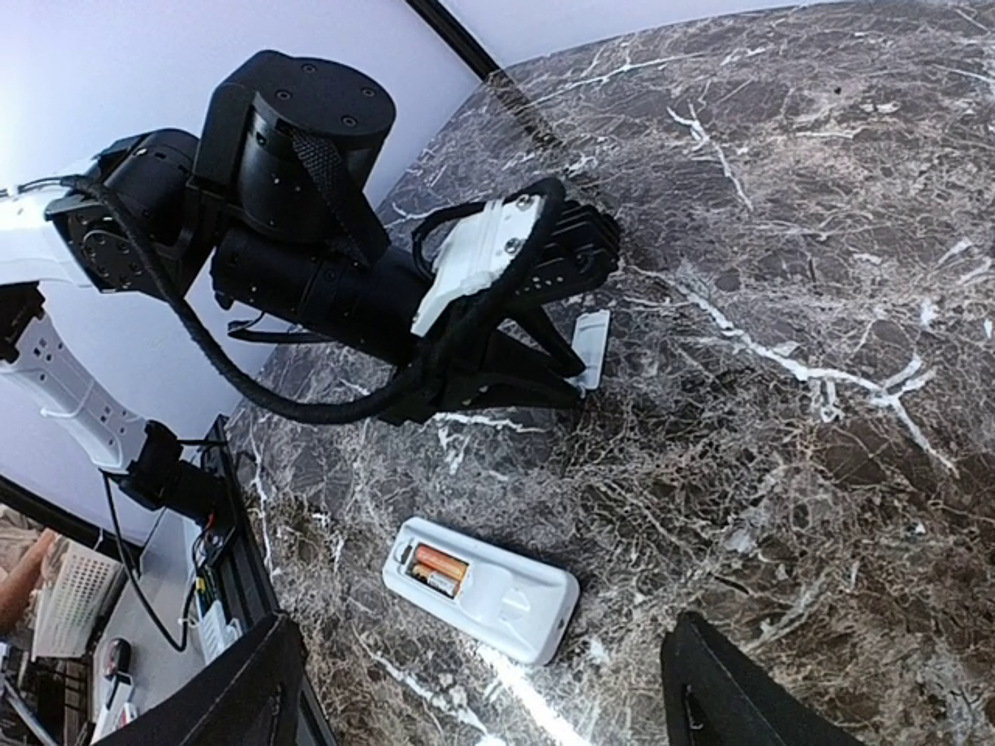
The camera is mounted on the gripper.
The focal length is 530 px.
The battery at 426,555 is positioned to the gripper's left.
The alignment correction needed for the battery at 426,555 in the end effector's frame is 3 cm to the left and 13 cm down.
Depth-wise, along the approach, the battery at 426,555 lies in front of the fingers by 16 cm.
